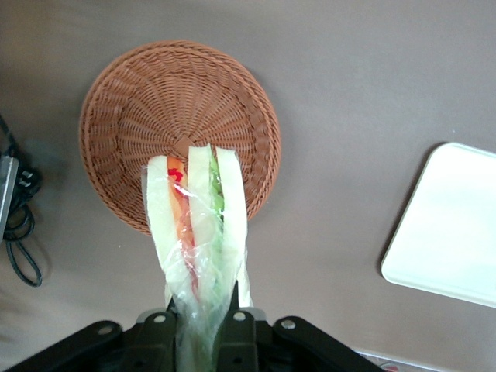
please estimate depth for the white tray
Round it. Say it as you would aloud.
Fifty-three centimetres
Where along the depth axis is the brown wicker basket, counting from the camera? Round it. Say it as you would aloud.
Forty-five centimetres
